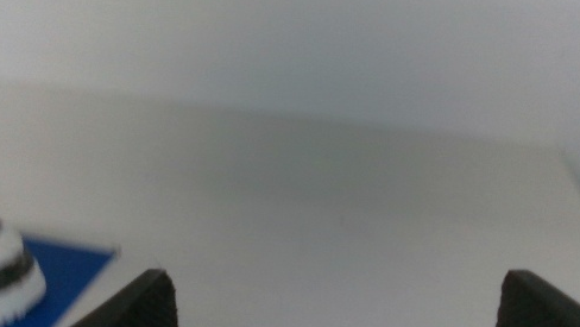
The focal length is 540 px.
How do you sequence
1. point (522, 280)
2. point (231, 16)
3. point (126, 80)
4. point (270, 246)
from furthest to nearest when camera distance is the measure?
point (126, 80) > point (231, 16) > point (270, 246) > point (522, 280)

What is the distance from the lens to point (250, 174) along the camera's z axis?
527 millimetres

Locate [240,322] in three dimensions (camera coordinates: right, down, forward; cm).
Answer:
(-3.2, 10.4, 35.3)

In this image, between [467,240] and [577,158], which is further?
[577,158]

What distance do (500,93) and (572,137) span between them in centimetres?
10.1

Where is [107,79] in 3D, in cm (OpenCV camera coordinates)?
(-22.8, -10.5, 67.9)

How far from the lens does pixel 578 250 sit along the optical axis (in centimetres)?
44.2

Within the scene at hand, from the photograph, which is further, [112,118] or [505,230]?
[112,118]

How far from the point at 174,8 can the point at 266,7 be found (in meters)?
0.108

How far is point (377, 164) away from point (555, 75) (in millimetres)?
233

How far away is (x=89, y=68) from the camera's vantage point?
67.4 centimetres

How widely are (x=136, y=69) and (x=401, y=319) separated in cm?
46.0

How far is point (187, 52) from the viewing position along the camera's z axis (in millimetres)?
650

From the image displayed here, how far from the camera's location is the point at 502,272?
16.12 inches

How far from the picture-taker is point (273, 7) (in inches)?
24.14

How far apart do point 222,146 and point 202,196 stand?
0.105 meters

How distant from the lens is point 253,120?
0.650 m

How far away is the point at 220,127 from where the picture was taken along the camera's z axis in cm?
62.7

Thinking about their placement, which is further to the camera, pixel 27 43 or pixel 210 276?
pixel 27 43

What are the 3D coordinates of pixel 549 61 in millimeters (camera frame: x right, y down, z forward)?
(288, -114, 593)

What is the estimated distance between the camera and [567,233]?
0.463 metres

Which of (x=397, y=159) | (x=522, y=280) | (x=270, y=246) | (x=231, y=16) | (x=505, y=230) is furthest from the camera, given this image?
(x=231, y=16)

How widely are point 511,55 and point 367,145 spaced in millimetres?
190
